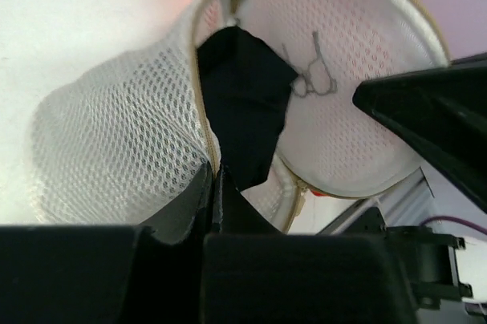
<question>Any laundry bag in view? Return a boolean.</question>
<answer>True</answer>
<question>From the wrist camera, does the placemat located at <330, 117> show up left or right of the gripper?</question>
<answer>Placemat not found.</answer>
